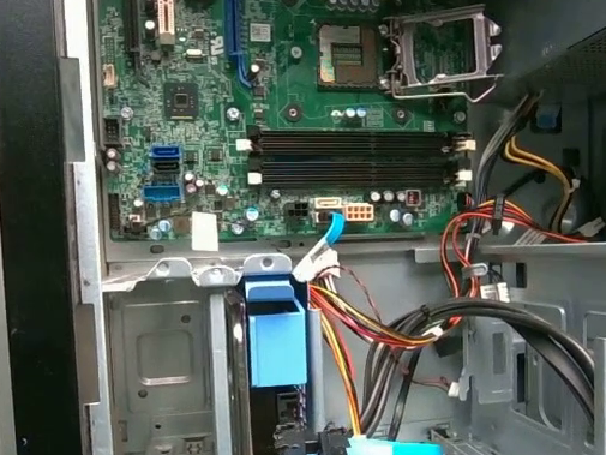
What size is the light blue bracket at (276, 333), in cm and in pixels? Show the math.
Physical size ≈ 3.9 cm
Edges: (273, 279), (280, 385)
Apparent size = √((280 − 273)² + (385 − 279)²) = 106 px
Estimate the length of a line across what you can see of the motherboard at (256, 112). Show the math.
Physical size ≈ 24.7 cm
Edges: (102, 112), (466, 112)
Apparent size = 466 − 102 = 364 px
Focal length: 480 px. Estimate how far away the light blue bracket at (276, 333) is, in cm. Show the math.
Depth = focal length × physical size / apparent size = 480 × 3.9 / 106 = 17.7 cm
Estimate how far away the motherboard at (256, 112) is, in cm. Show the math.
Depth = focal length × physical size / apparent size = 480 × 24.7 / 364 = 32.6 cm
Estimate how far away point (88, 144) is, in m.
0.151
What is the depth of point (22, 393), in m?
0.144
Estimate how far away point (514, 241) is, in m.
0.322
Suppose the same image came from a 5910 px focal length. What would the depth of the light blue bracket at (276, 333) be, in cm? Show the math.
Depth = focal length × physical size / apparent size = 5910 × 3.9 / 106 = 217.4 cm
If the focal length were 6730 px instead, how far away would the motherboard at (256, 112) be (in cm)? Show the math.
Depth = focal length × physical size / apparent size = 6730 × 24.7 / 364 = 456.7 cm
